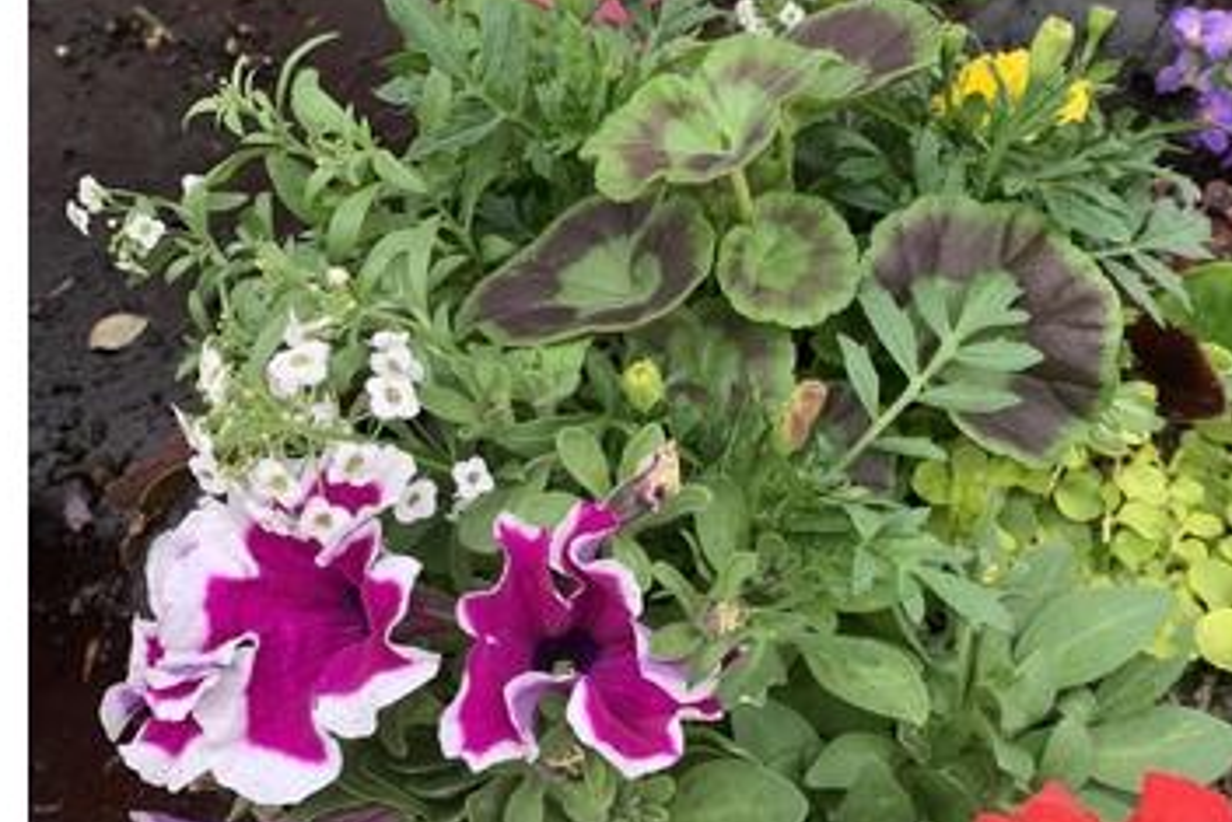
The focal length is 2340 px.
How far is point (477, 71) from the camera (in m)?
0.61
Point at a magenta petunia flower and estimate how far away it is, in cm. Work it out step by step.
Location: (260, 655)
Edge pixels: (124, 750), (407, 557)
Apparent size = √((407 − 124)² + (750 − 557)²) = 343 px
Physical size ≈ 7.7 cm
Depth = focal length × physical size / apparent size = 2340 × 7.7 / 343 = 52.5 cm
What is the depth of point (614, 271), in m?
0.60
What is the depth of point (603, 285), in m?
0.60
